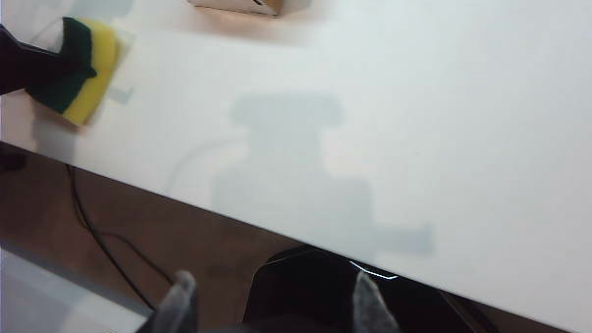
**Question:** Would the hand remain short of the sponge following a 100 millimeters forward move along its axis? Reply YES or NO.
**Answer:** YES

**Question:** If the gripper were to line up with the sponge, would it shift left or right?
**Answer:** Left

